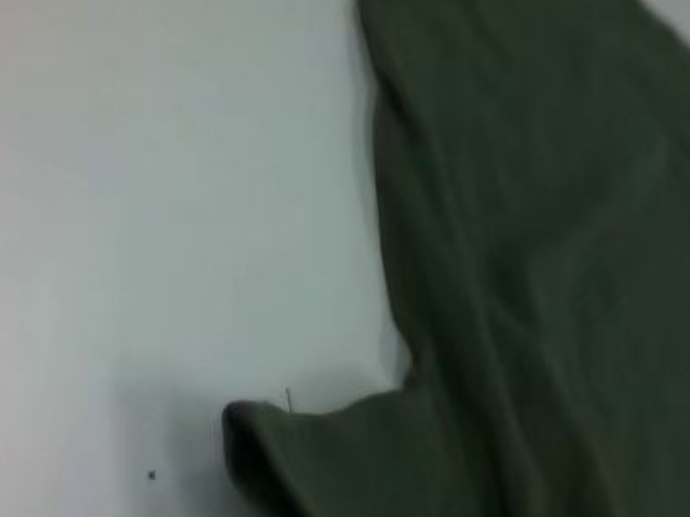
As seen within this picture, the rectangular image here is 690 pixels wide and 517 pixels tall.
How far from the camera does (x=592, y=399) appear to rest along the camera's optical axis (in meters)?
0.356

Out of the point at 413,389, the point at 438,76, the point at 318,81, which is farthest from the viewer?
the point at 438,76

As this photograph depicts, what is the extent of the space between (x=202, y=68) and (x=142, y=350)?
11.1 cm

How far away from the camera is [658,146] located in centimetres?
54.8

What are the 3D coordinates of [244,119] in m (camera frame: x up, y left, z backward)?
(0.042, 0.030, -0.312)

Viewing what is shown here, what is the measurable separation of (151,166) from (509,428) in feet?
0.397

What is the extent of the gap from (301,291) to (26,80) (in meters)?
0.091

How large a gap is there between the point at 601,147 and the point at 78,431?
346 mm

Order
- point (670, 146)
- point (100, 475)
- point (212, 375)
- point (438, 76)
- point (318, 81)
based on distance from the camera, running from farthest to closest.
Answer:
1. point (670, 146)
2. point (438, 76)
3. point (318, 81)
4. point (212, 375)
5. point (100, 475)

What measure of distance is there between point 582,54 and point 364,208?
0.259 meters

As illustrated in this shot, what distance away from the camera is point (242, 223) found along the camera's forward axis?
284 mm

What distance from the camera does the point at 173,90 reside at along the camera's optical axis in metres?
0.295

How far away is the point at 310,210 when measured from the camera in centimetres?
31.0

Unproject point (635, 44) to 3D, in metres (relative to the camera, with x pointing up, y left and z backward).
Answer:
(0.123, -0.167, -0.616)

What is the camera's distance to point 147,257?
0.251 m

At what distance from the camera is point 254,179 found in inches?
11.78

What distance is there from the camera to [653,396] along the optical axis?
0.388 metres

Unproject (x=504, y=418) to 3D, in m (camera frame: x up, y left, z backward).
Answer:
(-0.045, -0.044, -0.288)

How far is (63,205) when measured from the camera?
0.789ft

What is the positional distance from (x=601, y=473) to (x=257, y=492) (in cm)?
11.5

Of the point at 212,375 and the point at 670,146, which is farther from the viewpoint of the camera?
the point at 670,146

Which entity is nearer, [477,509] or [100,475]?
[100,475]

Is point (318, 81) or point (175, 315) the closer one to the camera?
point (175, 315)
